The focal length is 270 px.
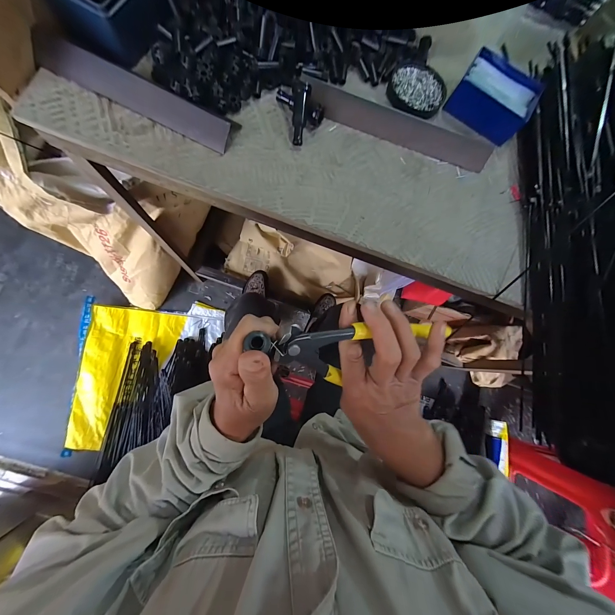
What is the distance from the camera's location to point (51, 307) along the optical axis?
1.038 metres

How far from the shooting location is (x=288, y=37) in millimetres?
352

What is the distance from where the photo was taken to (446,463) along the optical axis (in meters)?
0.250

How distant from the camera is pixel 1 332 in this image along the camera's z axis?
0.999 metres

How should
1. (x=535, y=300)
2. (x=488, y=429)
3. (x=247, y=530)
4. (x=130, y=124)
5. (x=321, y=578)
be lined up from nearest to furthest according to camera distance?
1. (x=321, y=578)
2. (x=247, y=530)
3. (x=130, y=124)
4. (x=535, y=300)
5. (x=488, y=429)

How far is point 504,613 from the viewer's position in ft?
0.620

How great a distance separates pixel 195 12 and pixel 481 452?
143.9cm

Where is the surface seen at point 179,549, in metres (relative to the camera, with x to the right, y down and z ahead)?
(-0.097, 0.183, 0.203)

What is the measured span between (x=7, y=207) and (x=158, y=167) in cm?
48.5

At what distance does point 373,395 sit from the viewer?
0.223m

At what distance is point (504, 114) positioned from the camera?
0.385 metres

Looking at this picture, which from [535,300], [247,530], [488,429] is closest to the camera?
[247,530]

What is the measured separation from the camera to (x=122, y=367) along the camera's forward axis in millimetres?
1011

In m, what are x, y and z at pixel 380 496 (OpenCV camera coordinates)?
(0.062, 0.161, 0.228)

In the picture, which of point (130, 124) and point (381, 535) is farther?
point (130, 124)

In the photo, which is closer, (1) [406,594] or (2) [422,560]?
(1) [406,594]

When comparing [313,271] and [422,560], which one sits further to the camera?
[313,271]

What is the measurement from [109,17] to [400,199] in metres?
0.394

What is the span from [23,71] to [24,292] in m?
1.050

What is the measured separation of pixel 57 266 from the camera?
3.421ft

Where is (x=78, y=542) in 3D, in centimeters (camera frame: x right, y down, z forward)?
(-18.3, 18.8, 21.5)

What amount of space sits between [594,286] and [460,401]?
1.004 metres

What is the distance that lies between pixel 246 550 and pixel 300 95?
0.460 m
